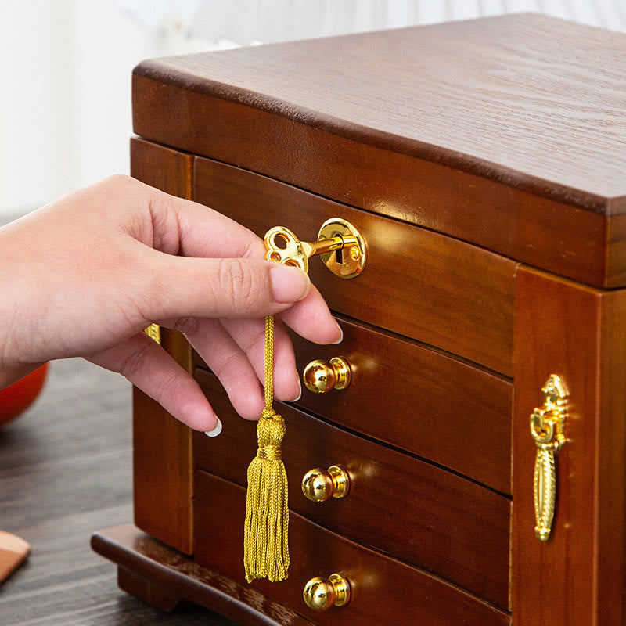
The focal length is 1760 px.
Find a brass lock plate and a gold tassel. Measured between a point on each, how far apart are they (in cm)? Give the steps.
Brass lock plate: at (347, 253), depth ~ 58.5 cm
Gold tassel: at (267, 491), depth ~ 59.2 cm
Gap in the image plane ~ 8.4 cm
Depth gap = 59.2 - 58.5 = 0.7 cm
Straight-line distance = sqrt(gap in the image plane**2 + depth gap**2) = sqrt(8.4**2 + 0.7**2) = 8.4 cm
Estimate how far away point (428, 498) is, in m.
0.582
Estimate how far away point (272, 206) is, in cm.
61.2
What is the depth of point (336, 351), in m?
0.604
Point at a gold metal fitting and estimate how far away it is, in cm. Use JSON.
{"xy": [548, 451], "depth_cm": 53.1}
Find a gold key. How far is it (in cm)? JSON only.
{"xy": [298, 248], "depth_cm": 57.3}
